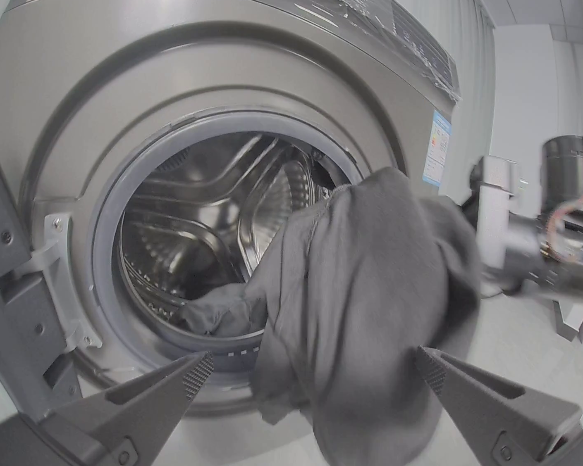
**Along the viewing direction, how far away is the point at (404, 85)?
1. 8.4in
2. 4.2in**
1

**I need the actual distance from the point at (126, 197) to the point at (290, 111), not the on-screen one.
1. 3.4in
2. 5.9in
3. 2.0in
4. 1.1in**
2

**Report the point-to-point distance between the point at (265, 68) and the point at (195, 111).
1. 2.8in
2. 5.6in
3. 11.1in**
1

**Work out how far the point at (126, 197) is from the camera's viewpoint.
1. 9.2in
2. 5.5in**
2

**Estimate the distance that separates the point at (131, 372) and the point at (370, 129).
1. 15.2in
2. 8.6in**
1

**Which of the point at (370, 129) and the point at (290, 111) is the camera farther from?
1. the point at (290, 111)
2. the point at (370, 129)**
2

